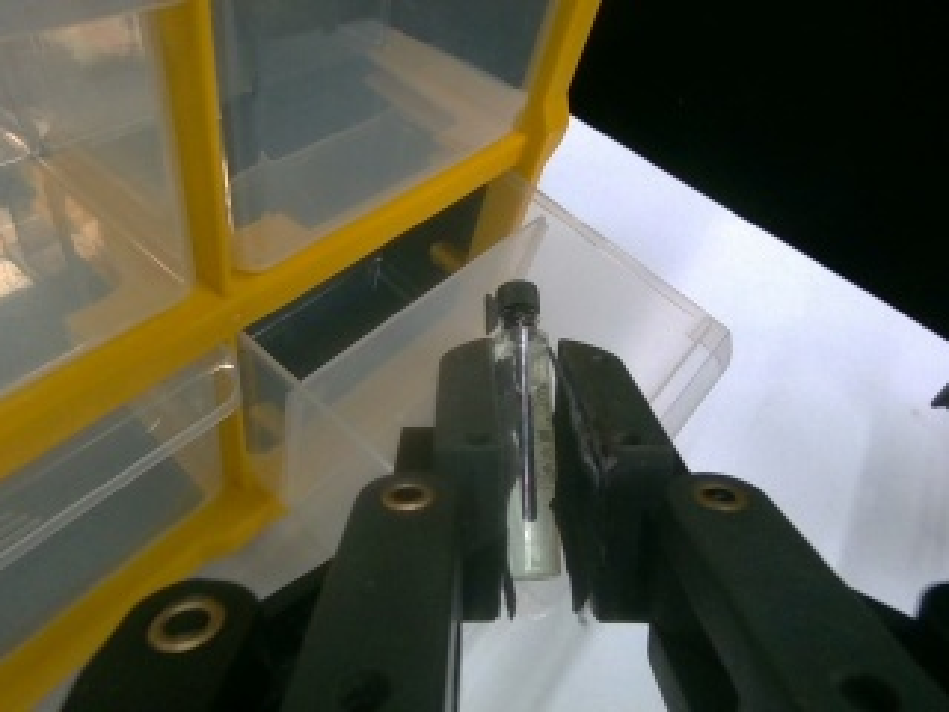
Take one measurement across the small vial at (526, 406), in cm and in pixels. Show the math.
True span ≈ 4.5 cm
Edges: (517, 282), (540, 581)
Apparent span = √((540 − 517)² + (581 − 282)²) = 300 px
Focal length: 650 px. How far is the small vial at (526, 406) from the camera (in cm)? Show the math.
Depth = focal length × true span / apparent span = 650 × 4.5 / 300 = 9.8 cm
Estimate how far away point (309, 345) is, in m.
0.278
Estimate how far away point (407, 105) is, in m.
0.164
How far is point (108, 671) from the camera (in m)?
0.051
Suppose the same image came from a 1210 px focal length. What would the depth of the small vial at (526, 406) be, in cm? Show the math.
Depth = focal length × true span / apparent span = 1210 × 4.5 / 300 = 18.1 cm
